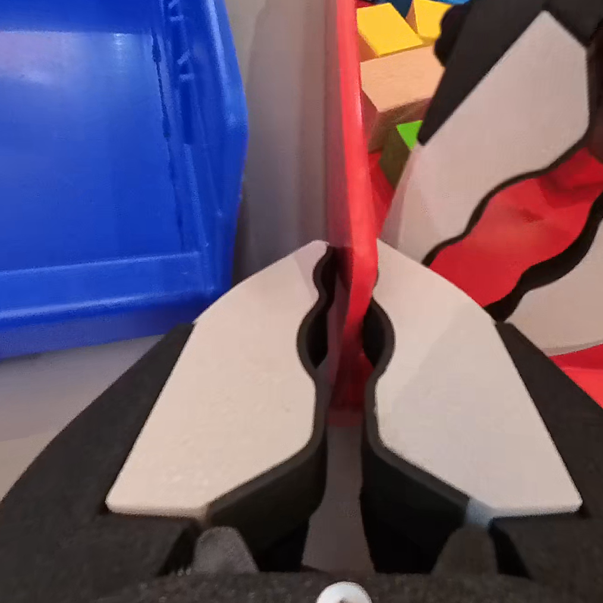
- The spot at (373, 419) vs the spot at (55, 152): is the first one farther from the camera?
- no
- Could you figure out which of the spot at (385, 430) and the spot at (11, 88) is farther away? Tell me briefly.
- The spot at (11, 88) is farther.
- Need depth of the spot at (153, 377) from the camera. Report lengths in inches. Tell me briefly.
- Around 3 inches.
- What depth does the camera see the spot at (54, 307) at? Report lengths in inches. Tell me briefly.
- Looks like 5 inches.
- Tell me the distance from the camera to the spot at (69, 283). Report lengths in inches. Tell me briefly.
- Around 5 inches.
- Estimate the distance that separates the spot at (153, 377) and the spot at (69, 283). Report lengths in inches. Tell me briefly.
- Just about 2 inches.
